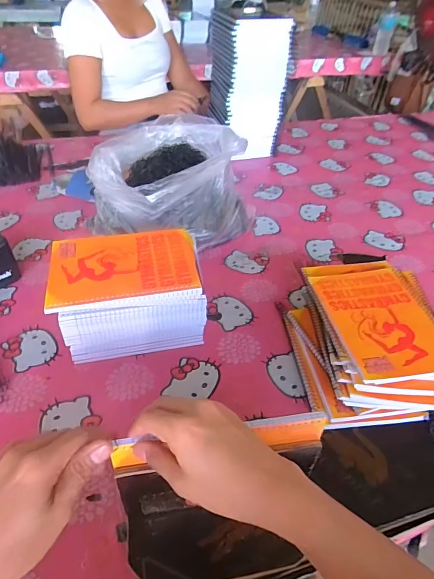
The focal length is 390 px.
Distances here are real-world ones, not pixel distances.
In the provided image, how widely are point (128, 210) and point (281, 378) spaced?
14.98 inches

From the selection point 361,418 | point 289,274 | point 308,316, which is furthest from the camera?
point 289,274

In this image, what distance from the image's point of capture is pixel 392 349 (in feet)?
1.695

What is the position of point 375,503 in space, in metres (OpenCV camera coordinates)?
(0.186, 0.251, 0.457)

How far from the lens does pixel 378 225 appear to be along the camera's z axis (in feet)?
3.039

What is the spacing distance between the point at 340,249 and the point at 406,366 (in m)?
0.379

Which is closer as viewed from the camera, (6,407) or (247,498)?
(247,498)

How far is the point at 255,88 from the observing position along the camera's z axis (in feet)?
3.475

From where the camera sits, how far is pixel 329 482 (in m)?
0.484

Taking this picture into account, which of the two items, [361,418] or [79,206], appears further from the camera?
[79,206]

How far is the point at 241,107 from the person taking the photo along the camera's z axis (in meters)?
1.077

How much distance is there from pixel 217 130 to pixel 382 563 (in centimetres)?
74.4

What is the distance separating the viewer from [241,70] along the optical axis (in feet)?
3.335

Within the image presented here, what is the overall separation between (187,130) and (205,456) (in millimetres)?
719

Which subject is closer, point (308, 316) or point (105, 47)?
point (308, 316)

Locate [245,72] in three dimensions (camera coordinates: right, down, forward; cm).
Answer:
(7.6, -57.0, 102.5)

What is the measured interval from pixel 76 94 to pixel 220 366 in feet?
3.256

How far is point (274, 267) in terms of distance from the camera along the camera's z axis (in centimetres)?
78.2

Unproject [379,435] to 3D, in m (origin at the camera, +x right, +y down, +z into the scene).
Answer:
(0.218, 0.196, 0.523)

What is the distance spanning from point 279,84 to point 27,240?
77.1 cm

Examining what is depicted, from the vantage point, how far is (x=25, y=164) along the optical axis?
39.79 inches

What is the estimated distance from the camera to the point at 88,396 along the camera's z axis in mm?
552

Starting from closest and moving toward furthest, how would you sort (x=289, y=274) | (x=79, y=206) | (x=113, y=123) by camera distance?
(x=289, y=274)
(x=79, y=206)
(x=113, y=123)
